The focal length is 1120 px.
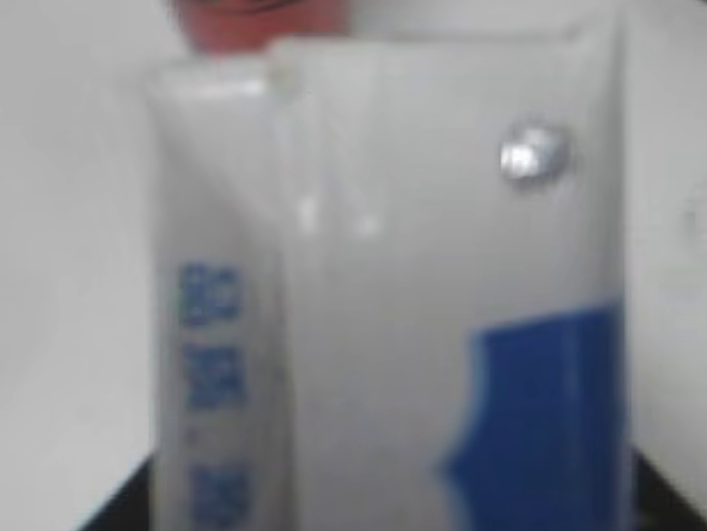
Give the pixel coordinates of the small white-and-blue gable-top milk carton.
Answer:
[401, 419]

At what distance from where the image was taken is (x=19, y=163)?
356mm

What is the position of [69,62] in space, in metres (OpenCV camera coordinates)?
(-0.092, -0.066, 0.363)

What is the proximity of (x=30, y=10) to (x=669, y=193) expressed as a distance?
218mm

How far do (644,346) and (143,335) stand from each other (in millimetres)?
156

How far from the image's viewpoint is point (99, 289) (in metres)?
0.35

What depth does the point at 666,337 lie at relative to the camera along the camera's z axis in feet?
1.17

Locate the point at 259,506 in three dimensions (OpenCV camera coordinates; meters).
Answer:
(-0.006, 0.016, 0.075)

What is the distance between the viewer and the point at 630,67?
0.38m

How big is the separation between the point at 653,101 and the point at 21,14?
211 millimetres

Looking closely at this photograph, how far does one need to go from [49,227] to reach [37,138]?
0.03 metres

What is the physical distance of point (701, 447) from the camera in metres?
0.35

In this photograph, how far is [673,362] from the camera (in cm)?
35.4

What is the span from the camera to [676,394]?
1.156 ft

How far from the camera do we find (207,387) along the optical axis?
0.07 m
